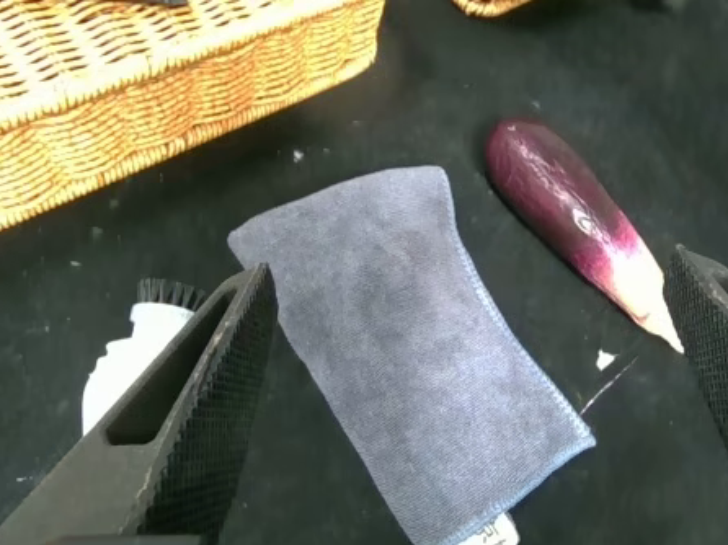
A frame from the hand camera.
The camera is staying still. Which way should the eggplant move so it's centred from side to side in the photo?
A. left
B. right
A.
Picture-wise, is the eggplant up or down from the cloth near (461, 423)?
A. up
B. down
A.
